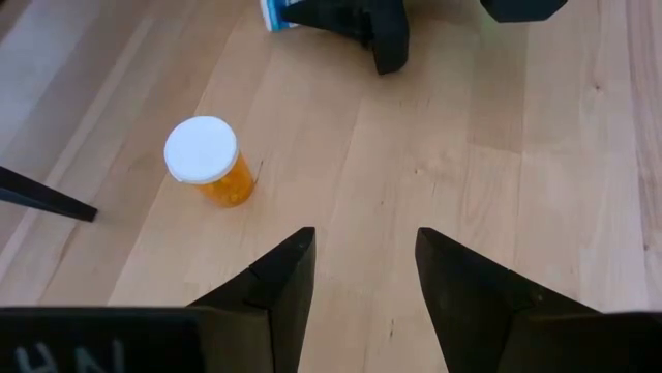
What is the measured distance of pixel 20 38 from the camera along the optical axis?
33.2cm

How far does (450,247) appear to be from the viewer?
0.295ft

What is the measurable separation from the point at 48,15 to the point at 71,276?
28.1 cm

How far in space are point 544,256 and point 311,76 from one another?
247 millimetres

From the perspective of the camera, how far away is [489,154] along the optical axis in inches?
11.13

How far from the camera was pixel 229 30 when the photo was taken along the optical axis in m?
0.334

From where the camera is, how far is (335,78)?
0.313m

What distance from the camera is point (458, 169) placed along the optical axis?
10.95 inches

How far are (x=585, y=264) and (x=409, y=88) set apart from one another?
201mm

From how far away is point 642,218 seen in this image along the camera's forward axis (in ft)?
0.858

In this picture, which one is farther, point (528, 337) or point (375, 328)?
point (375, 328)

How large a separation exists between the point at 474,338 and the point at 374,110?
250 mm

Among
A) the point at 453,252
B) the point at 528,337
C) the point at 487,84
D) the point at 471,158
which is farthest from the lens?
the point at 487,84

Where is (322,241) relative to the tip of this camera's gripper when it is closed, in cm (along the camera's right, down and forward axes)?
(-1.9, 2.1, 14.9)

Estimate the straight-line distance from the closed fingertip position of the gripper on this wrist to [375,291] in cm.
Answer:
15.0

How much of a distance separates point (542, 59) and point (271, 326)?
365 millimetres

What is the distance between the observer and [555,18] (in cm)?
33.8

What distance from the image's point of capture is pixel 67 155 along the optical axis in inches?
11.22

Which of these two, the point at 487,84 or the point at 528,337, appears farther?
the point at 487,84

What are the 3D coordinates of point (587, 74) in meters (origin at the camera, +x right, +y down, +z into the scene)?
(0.239, -0.109, 0.312)

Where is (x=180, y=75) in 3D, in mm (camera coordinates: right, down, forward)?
(-145, -109, 315)

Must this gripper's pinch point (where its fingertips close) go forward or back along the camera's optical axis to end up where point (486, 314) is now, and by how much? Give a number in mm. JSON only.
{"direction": "back", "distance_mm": 43}

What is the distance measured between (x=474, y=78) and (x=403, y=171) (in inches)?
4.71

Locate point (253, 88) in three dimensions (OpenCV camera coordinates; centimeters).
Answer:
(-7.4, -9.4, 30.9)

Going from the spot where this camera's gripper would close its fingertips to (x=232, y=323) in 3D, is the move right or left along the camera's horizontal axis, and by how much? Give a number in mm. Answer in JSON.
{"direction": "left", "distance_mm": 25}

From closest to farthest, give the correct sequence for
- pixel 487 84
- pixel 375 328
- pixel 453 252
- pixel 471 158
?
pixel 453 252, pixel 375 328, pixel 471 158, pixel 487 84
